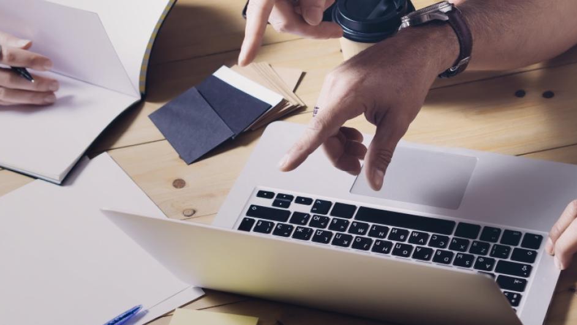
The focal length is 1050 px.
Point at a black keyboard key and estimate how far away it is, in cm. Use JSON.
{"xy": [405, 221], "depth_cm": 94.4}
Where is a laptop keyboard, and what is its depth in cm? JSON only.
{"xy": [400, 237], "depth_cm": 93.1}
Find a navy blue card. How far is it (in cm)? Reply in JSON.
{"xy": [192, 125], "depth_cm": 108.9}
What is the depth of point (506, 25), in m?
1.07
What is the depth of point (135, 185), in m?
1.04
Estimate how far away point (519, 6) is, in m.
1.09
